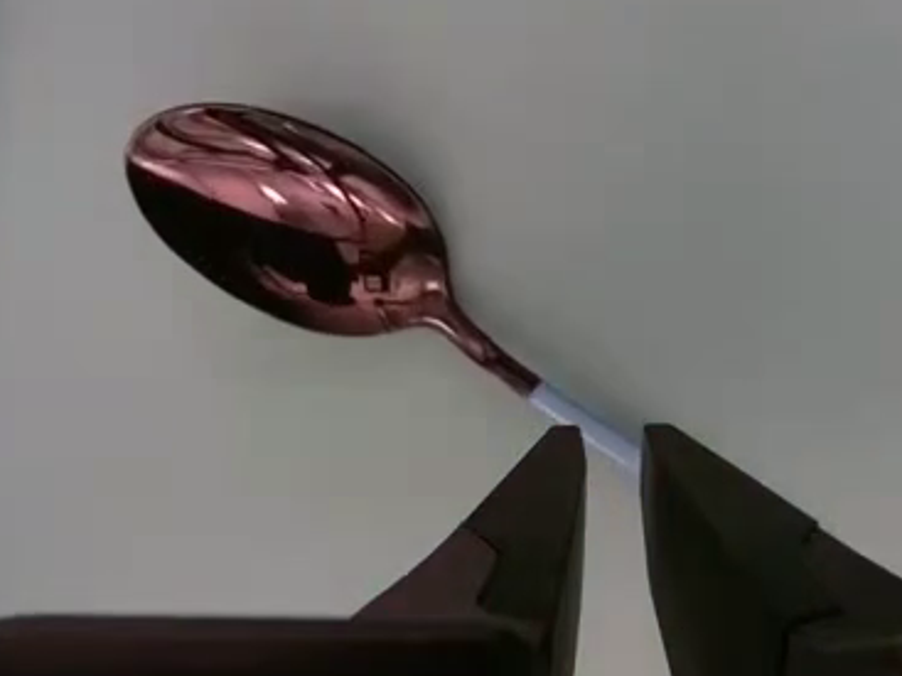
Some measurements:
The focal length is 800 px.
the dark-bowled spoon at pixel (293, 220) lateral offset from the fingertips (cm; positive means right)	-5.5
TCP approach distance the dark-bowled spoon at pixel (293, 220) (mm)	48
